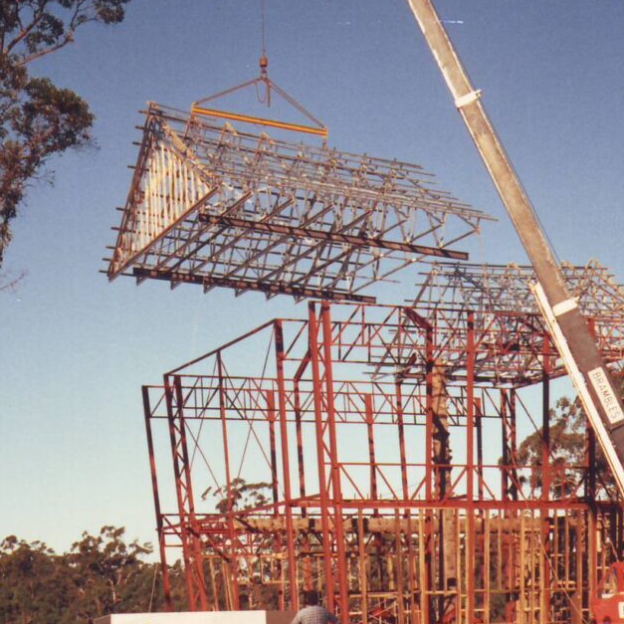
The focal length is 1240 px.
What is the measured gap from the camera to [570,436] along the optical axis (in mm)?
54034

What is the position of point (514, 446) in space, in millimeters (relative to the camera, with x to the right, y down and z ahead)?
(5786, 3845, 35215)

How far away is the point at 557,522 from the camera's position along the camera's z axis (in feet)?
116

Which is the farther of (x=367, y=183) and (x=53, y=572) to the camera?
(x=53, y=572)

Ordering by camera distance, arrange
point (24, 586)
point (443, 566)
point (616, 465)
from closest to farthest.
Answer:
point (616, 465)
point (443, 566)
point (24, 586)

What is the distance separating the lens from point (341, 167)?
2991 centimetres

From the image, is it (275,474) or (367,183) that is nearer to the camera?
(367,183)

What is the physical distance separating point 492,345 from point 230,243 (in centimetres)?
856

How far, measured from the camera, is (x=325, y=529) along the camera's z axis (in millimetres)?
28875

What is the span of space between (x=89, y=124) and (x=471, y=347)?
11034mm

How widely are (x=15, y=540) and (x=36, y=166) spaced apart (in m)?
46.0

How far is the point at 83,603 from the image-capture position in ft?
208

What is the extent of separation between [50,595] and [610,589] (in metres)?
41.9

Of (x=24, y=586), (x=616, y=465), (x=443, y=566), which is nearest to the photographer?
(x=616, y=465)

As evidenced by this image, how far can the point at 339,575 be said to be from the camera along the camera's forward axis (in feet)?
95.1

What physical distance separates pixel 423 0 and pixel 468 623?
15.1 m

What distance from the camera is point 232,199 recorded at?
27431mm

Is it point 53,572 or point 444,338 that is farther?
point 53,572

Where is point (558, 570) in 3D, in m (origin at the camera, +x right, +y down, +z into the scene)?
(7.16, 7.50, 35.52)

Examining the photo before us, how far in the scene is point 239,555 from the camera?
1405 inches

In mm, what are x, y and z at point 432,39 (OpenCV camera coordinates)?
(2654, -5998, 27433)

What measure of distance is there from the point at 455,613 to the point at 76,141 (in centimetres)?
1583

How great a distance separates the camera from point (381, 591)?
33.3 metres
